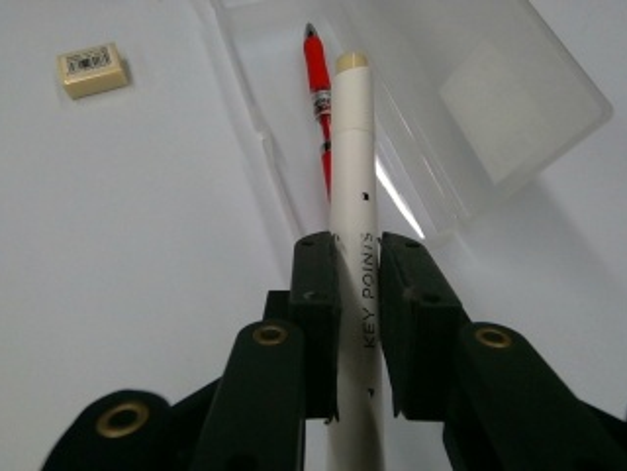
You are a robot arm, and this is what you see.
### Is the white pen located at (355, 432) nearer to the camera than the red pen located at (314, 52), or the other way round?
The white pen is closer to the camera.

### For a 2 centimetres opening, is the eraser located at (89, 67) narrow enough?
no

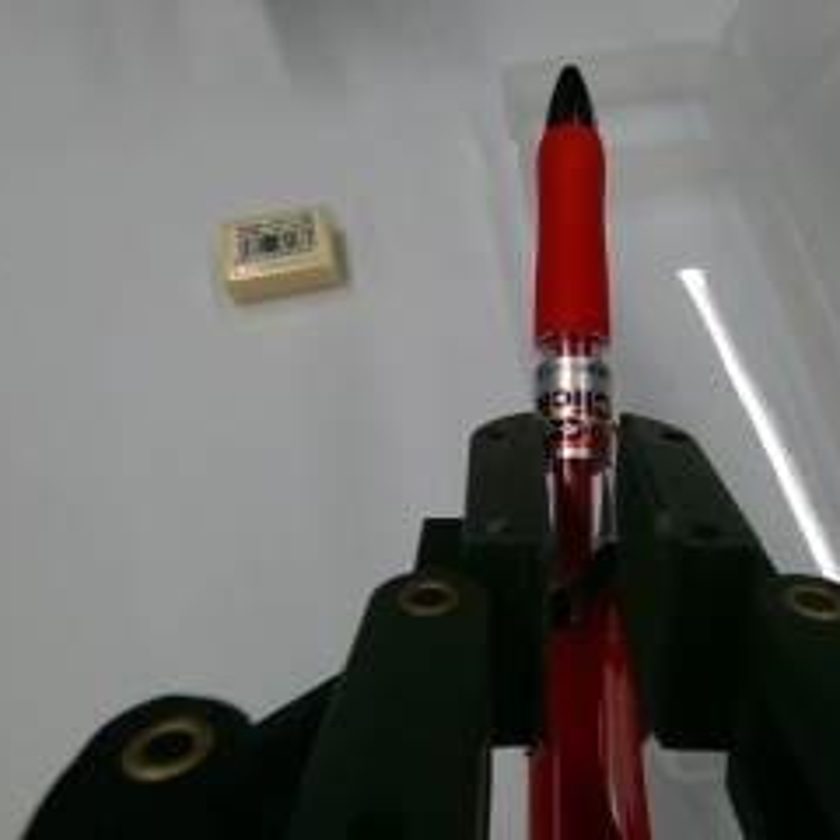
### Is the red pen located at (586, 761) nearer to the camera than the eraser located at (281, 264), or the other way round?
The red pen is closer to the camera.

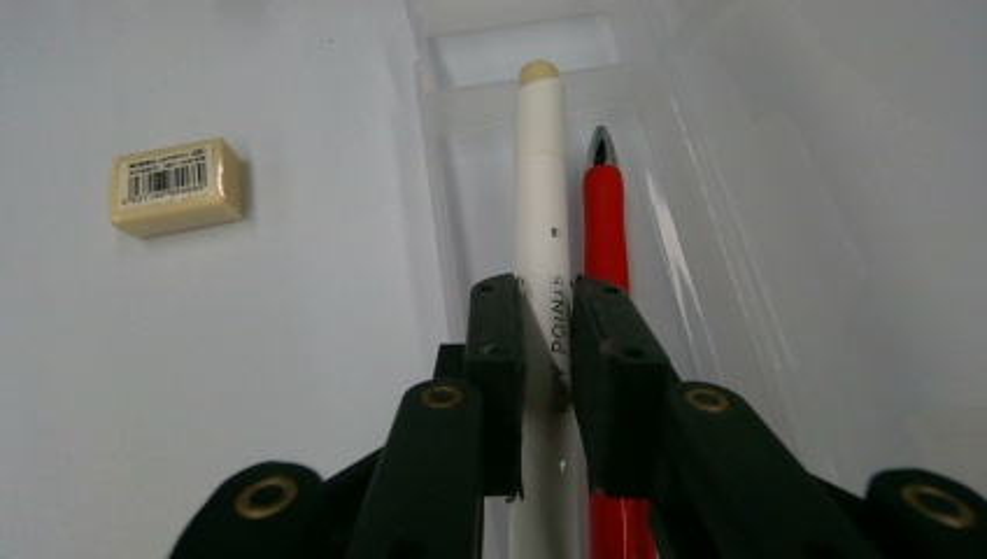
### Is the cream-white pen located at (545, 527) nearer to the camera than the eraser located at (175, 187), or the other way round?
The cream-white pen is closer to the camera.

